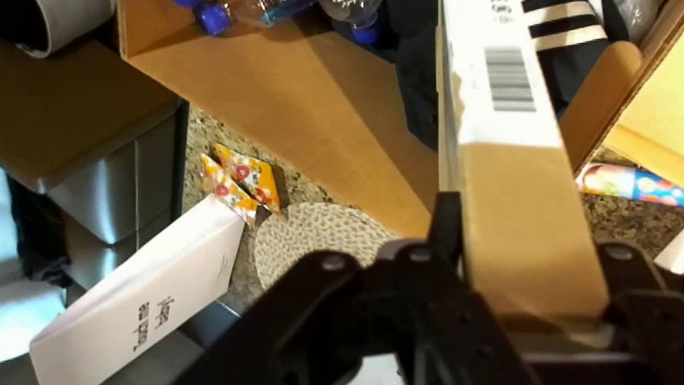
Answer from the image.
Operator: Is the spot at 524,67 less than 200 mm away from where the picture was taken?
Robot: Yes.
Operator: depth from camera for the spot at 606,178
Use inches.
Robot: 23 in.
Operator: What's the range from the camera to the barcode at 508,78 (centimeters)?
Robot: 17 cm.
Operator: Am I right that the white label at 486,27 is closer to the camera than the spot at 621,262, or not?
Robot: No.
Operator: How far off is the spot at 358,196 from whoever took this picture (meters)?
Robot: 0.49 m.
